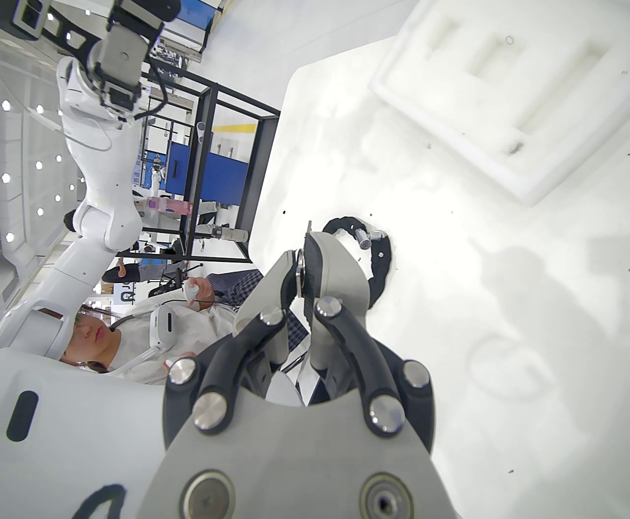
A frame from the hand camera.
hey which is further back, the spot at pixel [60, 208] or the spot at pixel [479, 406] spot at pixel [60, 208]
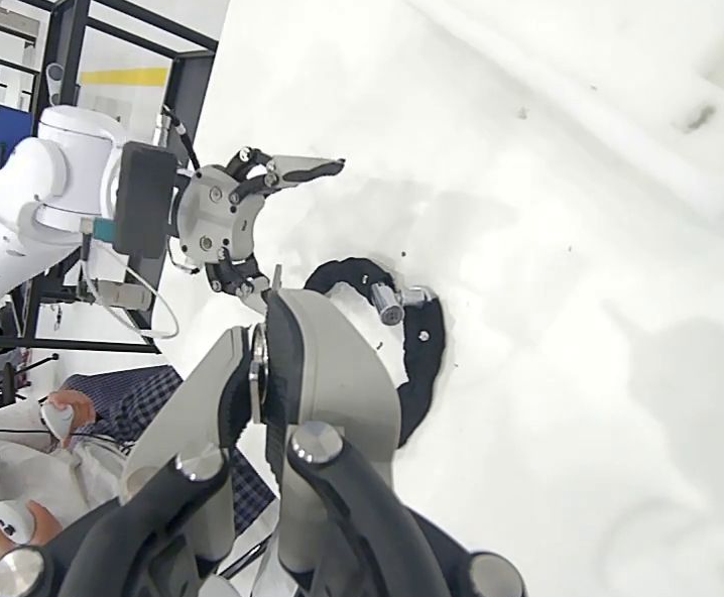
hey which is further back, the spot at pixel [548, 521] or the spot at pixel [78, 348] spot at pixel [78, 348]
